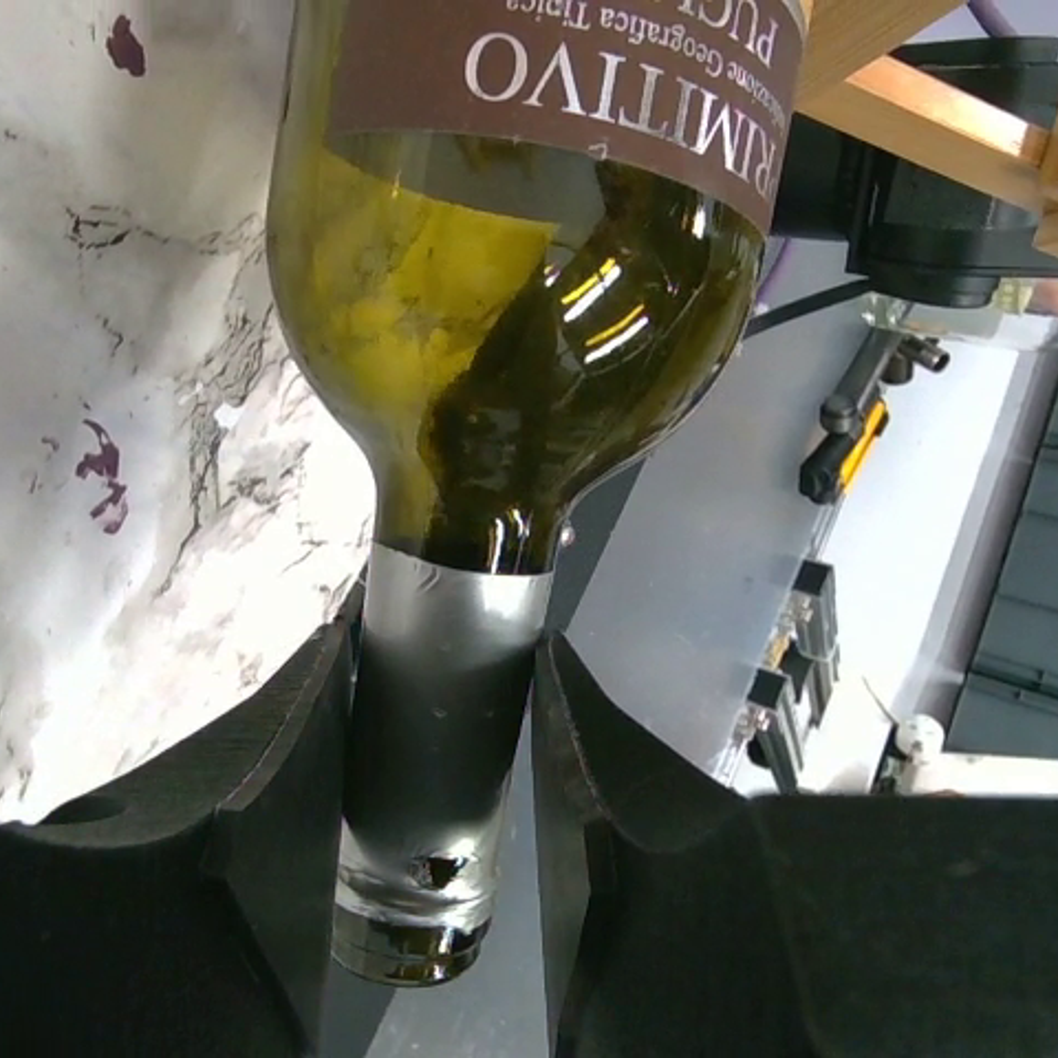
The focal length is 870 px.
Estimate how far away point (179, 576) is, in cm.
20.5
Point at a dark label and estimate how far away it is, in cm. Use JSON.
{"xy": [673, 89], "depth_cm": 10.3}
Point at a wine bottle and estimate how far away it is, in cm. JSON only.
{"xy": [521, 199], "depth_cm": 10.3}
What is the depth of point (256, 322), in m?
0.203
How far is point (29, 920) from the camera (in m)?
0.048
